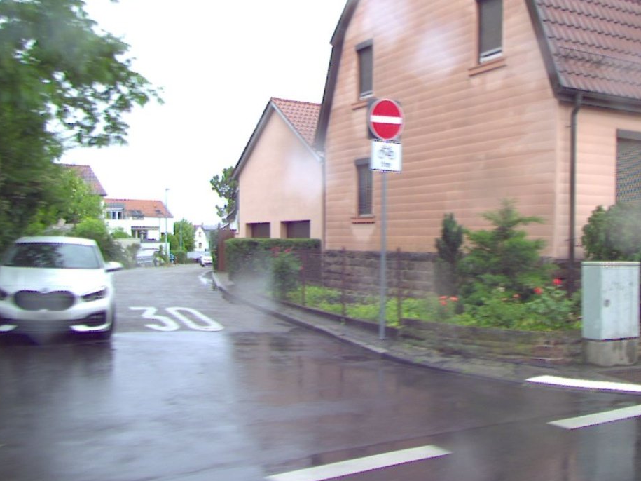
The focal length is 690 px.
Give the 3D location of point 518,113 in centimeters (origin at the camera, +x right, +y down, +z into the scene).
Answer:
(367, -225, 1276)

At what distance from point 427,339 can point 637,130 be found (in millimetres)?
6611

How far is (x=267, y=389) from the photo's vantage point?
25.8m

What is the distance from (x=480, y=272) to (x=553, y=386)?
2.41 meters

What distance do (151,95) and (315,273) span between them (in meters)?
9.46

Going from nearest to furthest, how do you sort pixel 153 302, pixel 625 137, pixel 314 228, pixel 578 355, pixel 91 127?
pixel 578 355, pixel 91 127, pixel 625 137, pixel 153 302, pixel 314 228

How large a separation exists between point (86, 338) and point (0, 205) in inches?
154

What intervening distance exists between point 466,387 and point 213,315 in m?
5.38

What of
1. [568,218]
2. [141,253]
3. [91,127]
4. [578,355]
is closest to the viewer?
[578,355]

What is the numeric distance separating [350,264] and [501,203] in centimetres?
700

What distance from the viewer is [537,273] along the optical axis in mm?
10275

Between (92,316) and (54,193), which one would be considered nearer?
(92,316)

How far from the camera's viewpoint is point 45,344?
916 centimetres

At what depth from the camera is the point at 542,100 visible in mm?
12287

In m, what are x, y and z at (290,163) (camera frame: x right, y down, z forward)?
(-1.09, -2.68, 25.03)

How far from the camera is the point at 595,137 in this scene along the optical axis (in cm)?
1262

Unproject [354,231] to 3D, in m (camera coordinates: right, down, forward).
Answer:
(0.89, -0.22, 17.66)

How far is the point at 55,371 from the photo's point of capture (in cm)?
931

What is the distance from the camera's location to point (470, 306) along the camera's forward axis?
34.3ft

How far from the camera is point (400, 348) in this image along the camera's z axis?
9586 millimetres

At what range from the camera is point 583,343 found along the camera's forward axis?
9.10 m

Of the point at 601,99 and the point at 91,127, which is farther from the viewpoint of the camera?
the point at 601,99

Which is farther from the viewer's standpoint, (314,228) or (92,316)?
(314,228)
